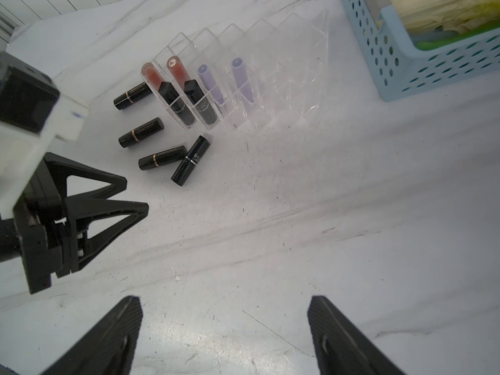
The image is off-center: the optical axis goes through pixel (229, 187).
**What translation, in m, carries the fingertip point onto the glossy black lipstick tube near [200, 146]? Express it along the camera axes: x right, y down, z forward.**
(-0.036, -0.109, 0.223)

